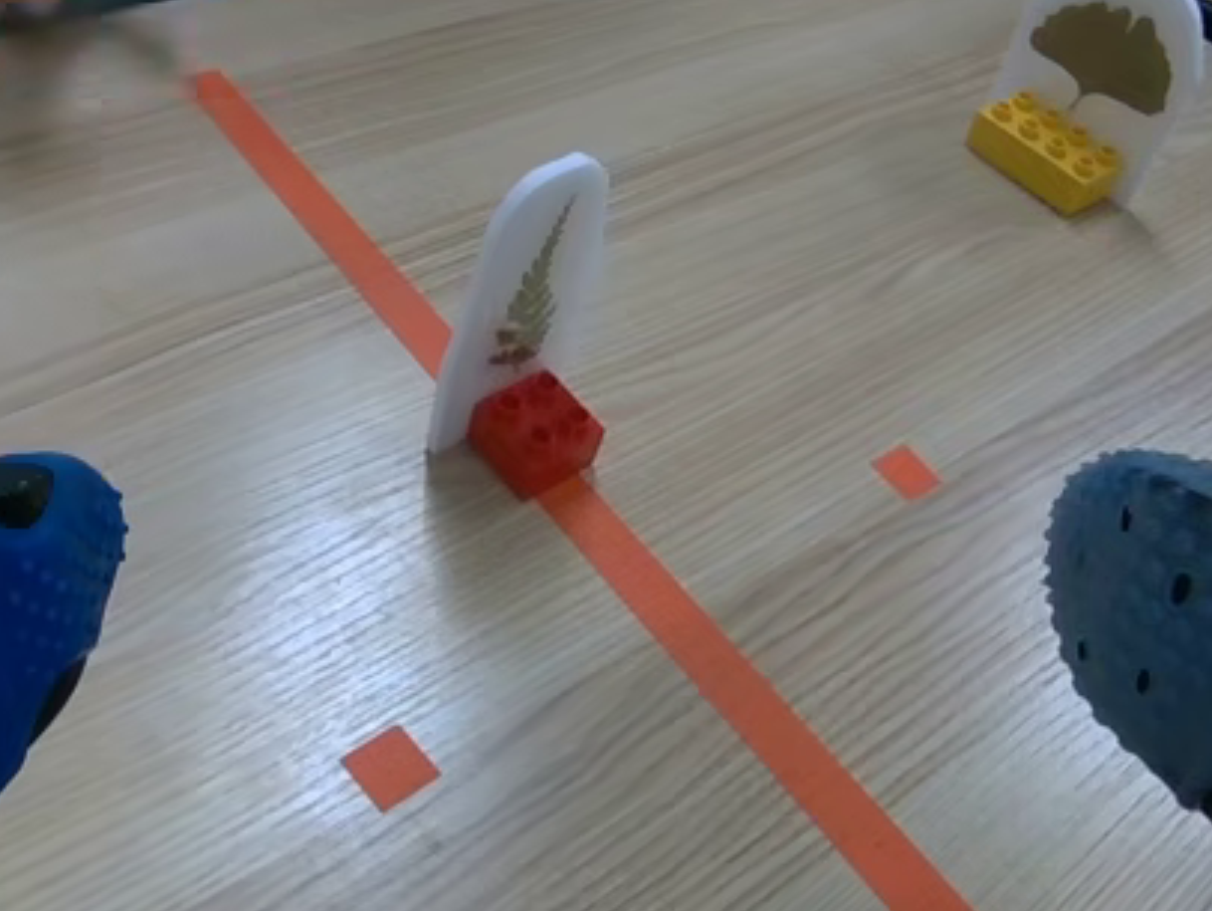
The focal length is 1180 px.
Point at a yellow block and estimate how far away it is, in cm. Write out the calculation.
Pixel: (1025, 135)
Edge pixels: (982, 107), (1107, 195)
Size in the image = √((1107 − 982)² + (195 − 107)²) = 153 px
Real size ≈ 6.7 cm
Depth = focal length × real size / size in the image = 1180 × 6.7 / 153 = 51.7 cm
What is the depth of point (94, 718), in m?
0.318
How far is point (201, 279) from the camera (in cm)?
42.8
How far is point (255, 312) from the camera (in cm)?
42.2
